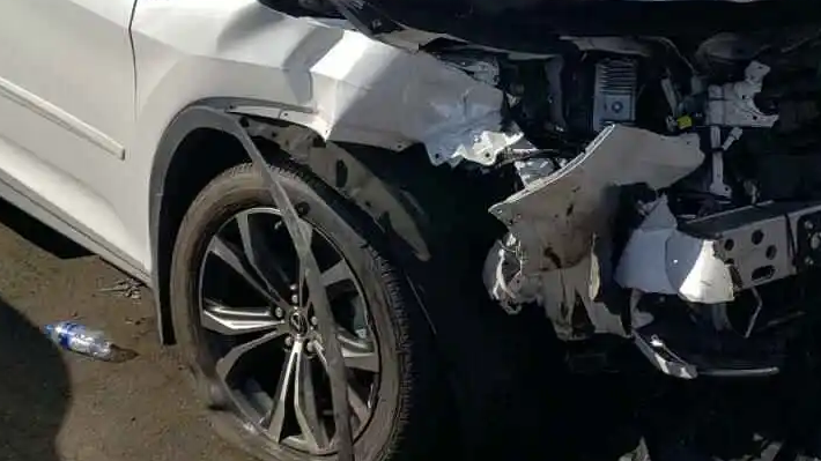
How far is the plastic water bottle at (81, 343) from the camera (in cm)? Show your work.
Opposite edges: (44, 326), (117, 353)
Real size ~ 24.4 cm
Size in the image = sqrt((117 - 44)**2 + (353 - 326)**2) = 78 px
Focal length ~ 1200 px
Distance from the camera = focal length * real size / size in the image = 1200 * 24.4 / 78 = 375.4 cm
